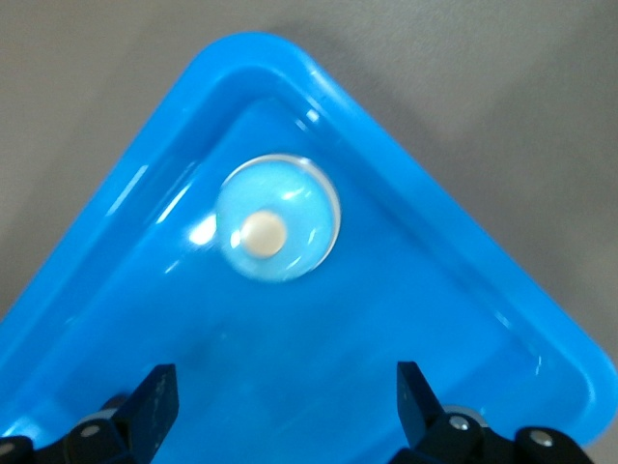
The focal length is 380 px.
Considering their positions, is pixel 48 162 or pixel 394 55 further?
pixel 48 162

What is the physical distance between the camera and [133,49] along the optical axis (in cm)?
18.9

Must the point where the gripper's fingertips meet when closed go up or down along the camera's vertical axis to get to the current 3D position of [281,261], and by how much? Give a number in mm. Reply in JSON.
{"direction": "up", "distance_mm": 47}

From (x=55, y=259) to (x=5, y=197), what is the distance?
0.07 meters

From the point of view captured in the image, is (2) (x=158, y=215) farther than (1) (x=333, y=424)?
No

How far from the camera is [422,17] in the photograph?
0.17 meters

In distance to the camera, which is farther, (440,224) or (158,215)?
(158,215)

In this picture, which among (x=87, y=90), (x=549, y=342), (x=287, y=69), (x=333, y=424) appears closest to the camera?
(x=287, y=69)

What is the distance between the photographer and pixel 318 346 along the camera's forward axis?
0.729ft

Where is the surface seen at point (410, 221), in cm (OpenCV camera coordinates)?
(5.0, -0.6, 18.6)

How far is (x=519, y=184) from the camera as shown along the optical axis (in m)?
0.19

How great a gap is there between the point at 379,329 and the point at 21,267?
0.22 metres

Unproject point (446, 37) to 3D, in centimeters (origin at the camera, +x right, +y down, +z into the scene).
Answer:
(6.3, -9.1, 17.3)

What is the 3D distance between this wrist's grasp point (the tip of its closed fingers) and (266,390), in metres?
0.08

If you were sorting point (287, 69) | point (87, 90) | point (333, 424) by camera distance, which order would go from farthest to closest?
point (333, 424) > point (87, 90) > point (287, 69)

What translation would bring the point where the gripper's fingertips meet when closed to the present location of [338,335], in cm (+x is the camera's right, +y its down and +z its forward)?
(2.7, 0.0, 5.5)

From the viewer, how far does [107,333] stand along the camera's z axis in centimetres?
23.4

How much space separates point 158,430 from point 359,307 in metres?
0.12

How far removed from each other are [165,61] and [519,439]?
212 millimetres

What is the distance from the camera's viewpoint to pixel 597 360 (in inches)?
6.77

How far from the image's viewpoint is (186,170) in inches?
7.64

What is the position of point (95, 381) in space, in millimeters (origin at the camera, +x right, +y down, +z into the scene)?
(-143, 98, 246)

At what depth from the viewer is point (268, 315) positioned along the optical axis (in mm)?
220

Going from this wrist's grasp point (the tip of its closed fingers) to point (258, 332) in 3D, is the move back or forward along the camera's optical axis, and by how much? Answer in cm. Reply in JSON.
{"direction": "forward", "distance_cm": 6.0}

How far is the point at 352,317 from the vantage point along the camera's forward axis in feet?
0.70

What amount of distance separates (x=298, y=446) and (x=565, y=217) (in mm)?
209

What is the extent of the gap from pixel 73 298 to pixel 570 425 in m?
0.27
